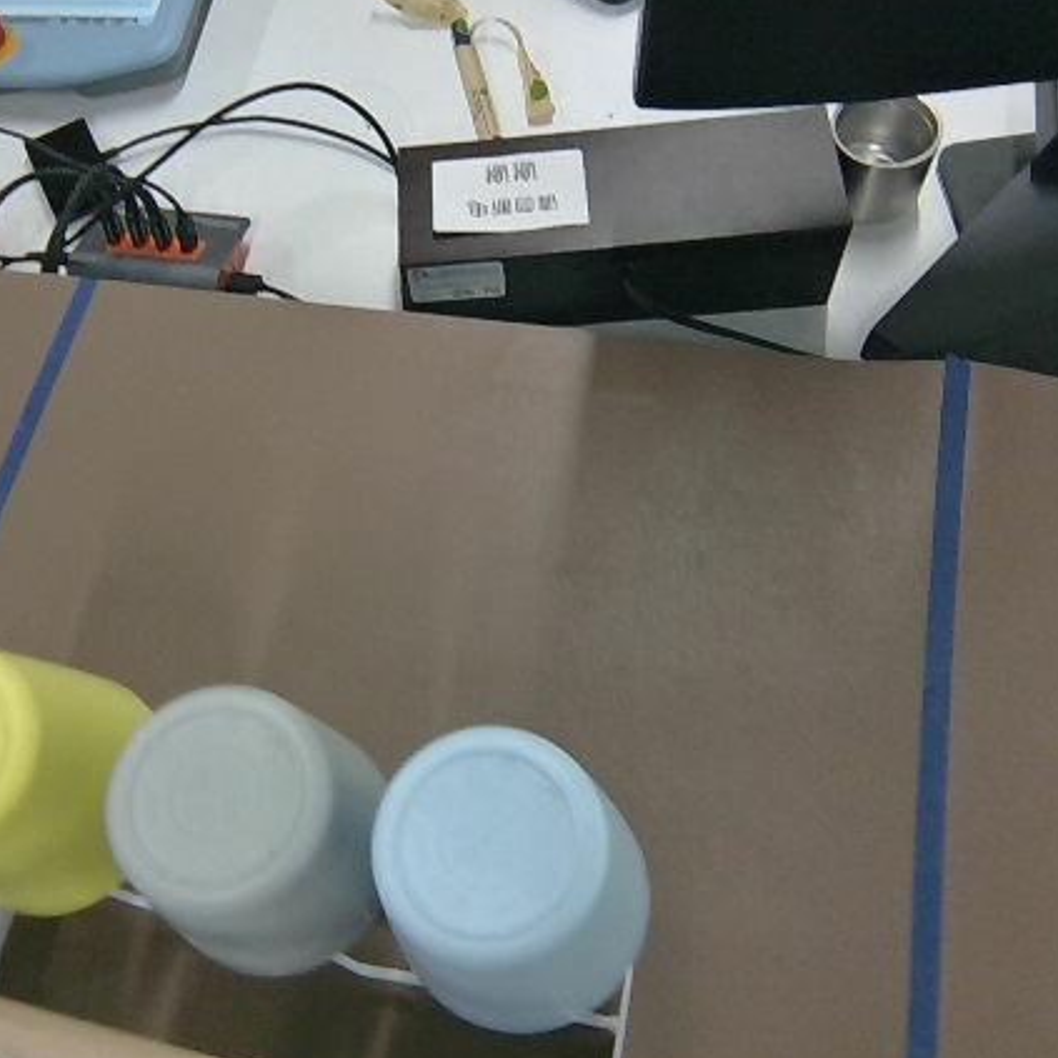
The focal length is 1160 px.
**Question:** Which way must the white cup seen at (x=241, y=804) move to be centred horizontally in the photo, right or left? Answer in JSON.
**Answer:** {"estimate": "right"}

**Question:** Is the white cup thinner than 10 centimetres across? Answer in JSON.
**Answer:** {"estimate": true}

